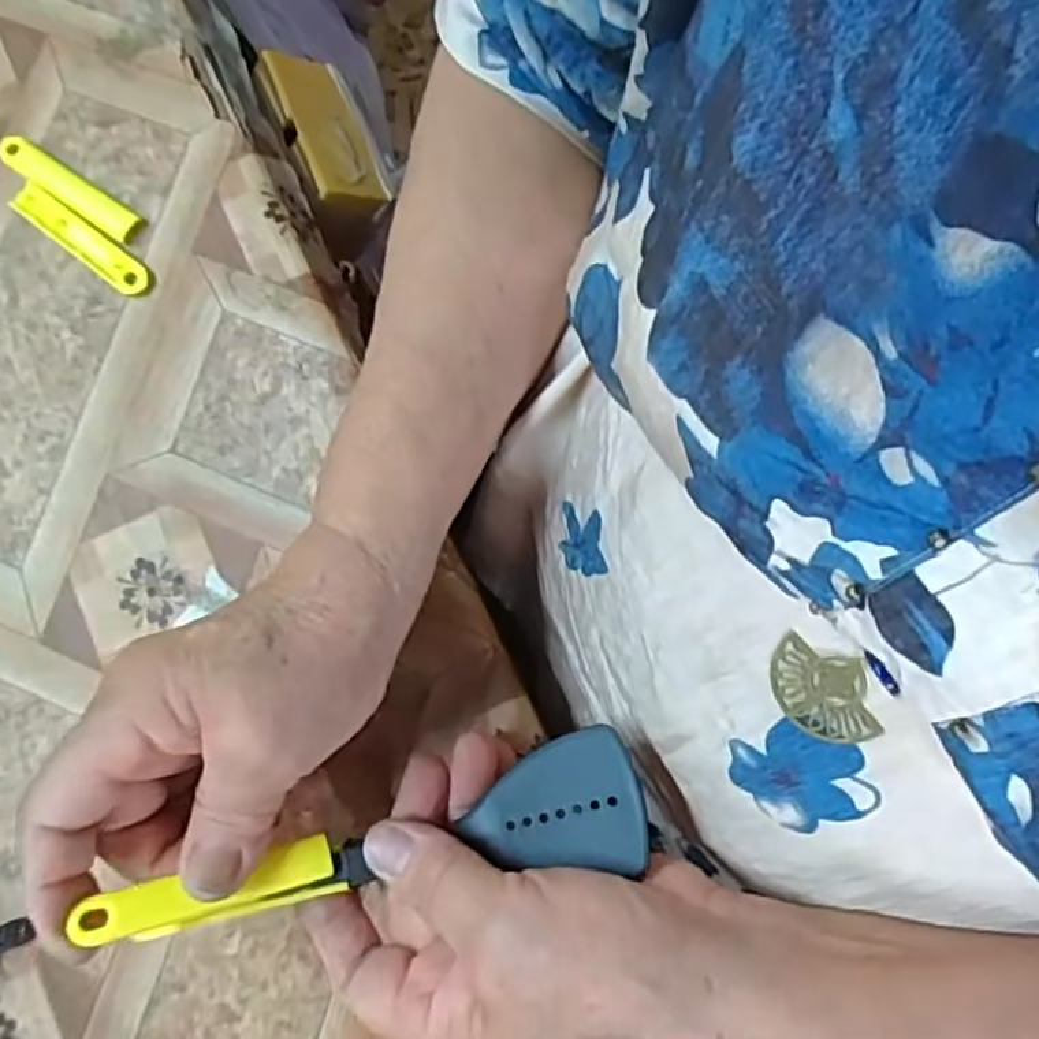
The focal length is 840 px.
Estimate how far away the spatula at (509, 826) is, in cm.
27.3
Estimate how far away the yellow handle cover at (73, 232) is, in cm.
36.7
